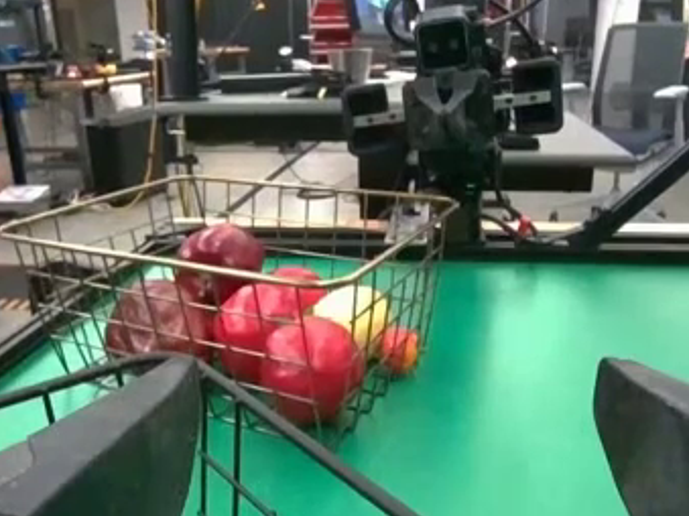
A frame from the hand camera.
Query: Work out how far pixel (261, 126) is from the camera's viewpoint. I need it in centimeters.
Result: About 114 cm.
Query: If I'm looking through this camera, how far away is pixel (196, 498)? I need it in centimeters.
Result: About 37 cm.
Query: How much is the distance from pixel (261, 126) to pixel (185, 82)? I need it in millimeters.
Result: About 166 mm.
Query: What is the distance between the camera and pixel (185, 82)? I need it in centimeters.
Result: About 117 cm.
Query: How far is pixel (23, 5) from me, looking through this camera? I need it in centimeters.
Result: About 395 cm.
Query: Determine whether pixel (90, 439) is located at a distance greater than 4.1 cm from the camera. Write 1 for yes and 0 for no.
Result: 1
